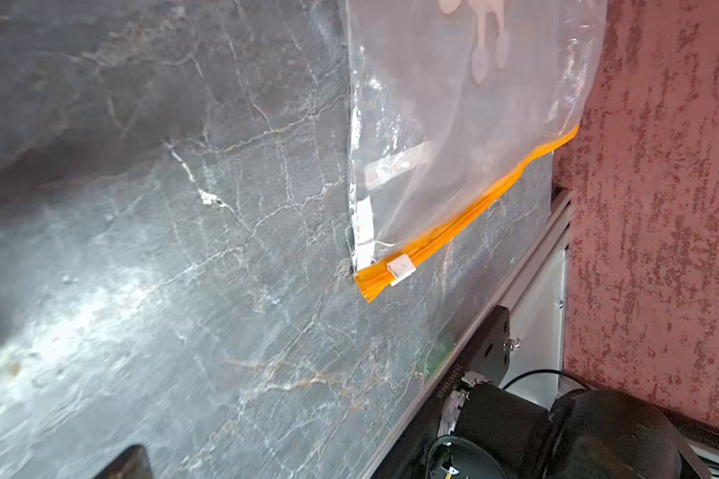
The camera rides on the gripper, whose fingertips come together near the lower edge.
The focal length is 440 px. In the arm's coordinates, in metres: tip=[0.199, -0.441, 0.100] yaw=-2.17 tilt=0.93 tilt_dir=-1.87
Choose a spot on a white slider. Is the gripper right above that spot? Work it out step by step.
White slider: pixel (399, 267)
Spot straight below the gripper: (159, 339)
Gap right in the image: about 0.122 m
Gap up in the image: about -0.006 m (measured in the arm's xy plane; from this camera angle, the point appears above the landing spot)
Image right, in the arm's axes = (cos(yaw), sin(yaw)) = (cos(-2.17), sin(-2.17)) = (-0.564, -0.826)
Image up, in the arm's axes = (-sin(yaw), cos(yaw)) = (0.826, -0.564)
Move = gap right * image right + gap up * image up = 0.122 * (-0.564, -0.826) + (-0.006) * (0.826, -0.564) = (-0.074, -0.097) m
New position = tip + move = (0.199, -0.441) + (-0.074, -0.097) = (0.125, -0.538) m
Distance to move = sqrt((-0.074)^2 + (-0.097)^2) = 0.122 m
Lined up (within 0.02 m)? 0.122 >= 0.02, so no
